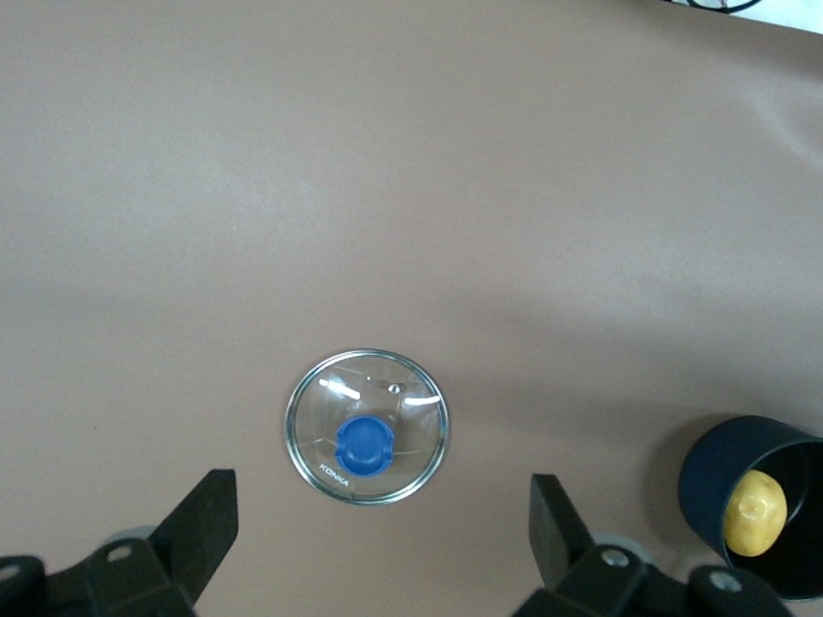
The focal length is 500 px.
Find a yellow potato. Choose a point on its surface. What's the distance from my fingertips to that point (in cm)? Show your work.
Where the fingertips would meet: pixel (384, 502), depth ≈ 16.4 cm
Yellow potato: pixel (759, 510), depth ≈ 51.5 cm
Ahead = object depth - fingertip depth = 51.5 - 16.4 = 35.1 cm
Right of the fingertips ≈ 36.9 cm
Down from the fingertips ≈ 14.3 cm
Total distance = sqrt(ahead^2 + right^2 + down^2) = sqrt(35.1^2 + 36.9^2 + 14.3^2) = 52.9 cm
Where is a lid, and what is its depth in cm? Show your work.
Position in the image: (367, 417)
Edge pixels: (286, 427), (448, 427)
Size in pixels = 448 - 286 = 162 px
Actual size ≈ 17.2 cm
Distance from the camera = focal length * actual size / size in pixels = 500 * 17.2 / 162 = 53.1 cm
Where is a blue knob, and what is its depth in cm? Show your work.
Position in the image: (364, 453)
Edge pixels: (363, 476), (366, 416)
Size in pixels = sqrt((366 - 363)^2 + (476 - 416)^2) = 60 px
Actual size ≈ 5.9 cm
Distance from the camera = focal length * actual size / size in pixels = 500 * 5.9 / 60 = 49.2 cm
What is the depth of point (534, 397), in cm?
54.0
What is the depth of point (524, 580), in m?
0.564
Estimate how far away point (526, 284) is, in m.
0.525
